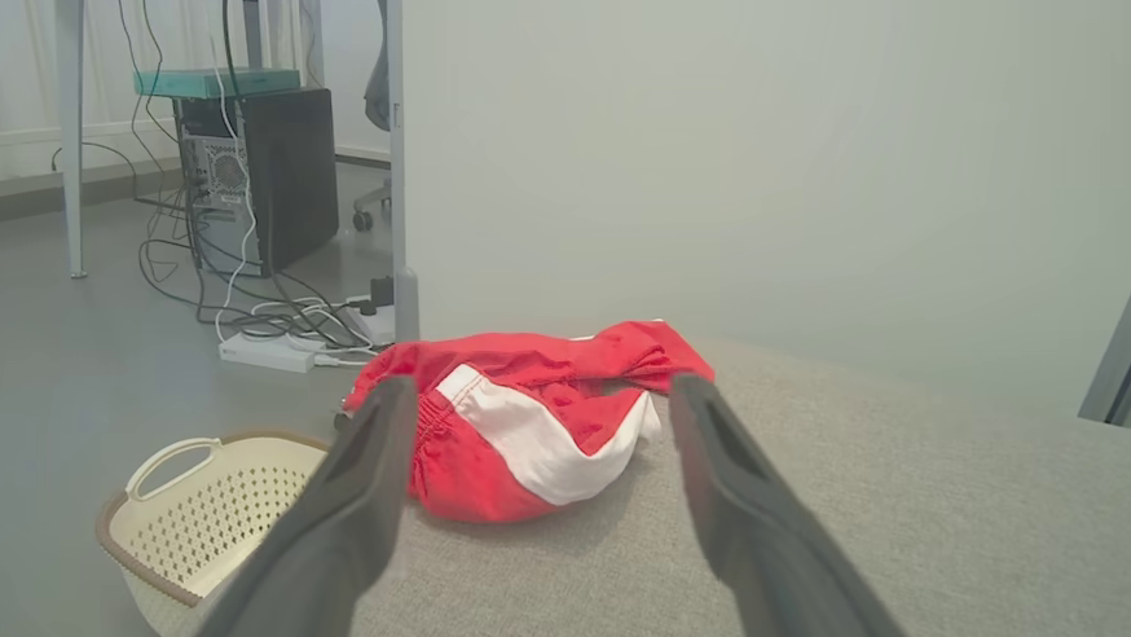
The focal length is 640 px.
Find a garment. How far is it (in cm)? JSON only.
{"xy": [533, 426], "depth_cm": 30.3}
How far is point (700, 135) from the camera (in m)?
0.812
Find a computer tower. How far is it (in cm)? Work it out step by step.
Location: (280, 141)
Edges: (252, 95), (266, 275)
Apparent size = sqrt((266 - 252)**2 + (275 - 95)**2) = 181 px
Physical size ~ 44.4 cm
Distance from the camera = focal length * physical size / apparent size = 640 * 44.4 / 181 = 157.0 cm
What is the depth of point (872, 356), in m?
0.814
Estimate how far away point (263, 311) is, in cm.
148.5
